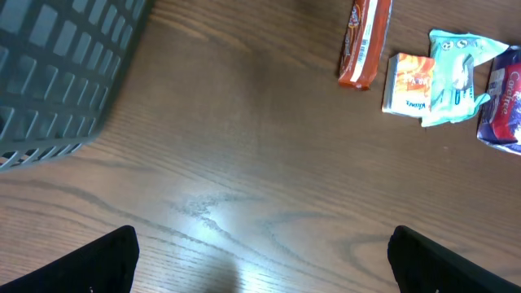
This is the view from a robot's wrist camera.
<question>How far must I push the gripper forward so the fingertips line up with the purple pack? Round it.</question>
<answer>23 cm</answer>
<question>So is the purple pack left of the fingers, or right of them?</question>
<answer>right</answer>
